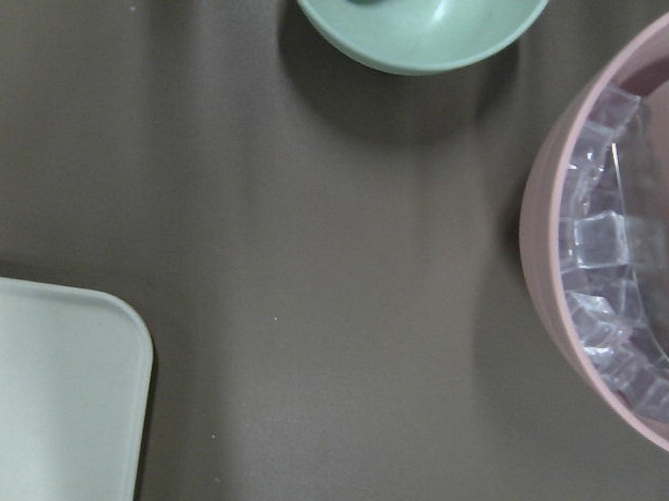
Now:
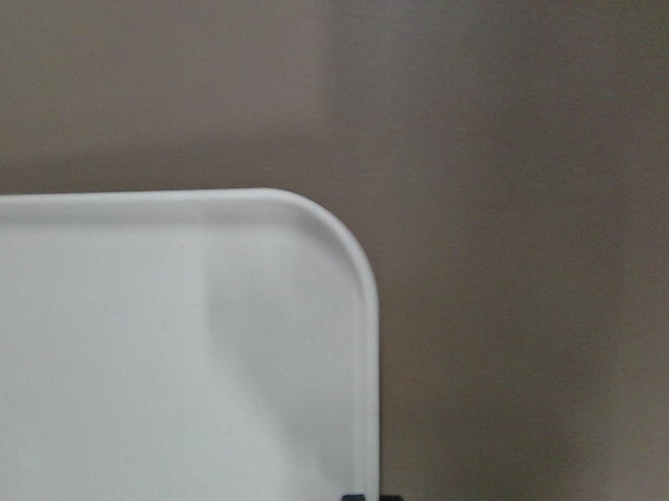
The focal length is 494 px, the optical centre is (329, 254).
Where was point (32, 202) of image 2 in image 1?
out of view
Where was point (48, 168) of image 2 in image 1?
out of view
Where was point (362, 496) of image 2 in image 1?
out of view
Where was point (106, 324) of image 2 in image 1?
out of view
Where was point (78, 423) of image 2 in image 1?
out of view
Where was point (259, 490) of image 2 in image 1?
out of view
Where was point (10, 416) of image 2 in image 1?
out of view
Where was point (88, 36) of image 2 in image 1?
out of view
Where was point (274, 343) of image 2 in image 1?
out of view
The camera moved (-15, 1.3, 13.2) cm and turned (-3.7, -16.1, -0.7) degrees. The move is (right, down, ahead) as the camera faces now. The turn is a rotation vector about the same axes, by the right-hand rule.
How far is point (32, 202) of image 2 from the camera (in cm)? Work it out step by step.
Match in image 1: out of view, so can't triangulate
Depth ≈ 19.4 cm
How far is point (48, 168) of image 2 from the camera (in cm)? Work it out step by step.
Match in image 1: out of view, so can't triangulate
Depth ≈ 20.9 cm
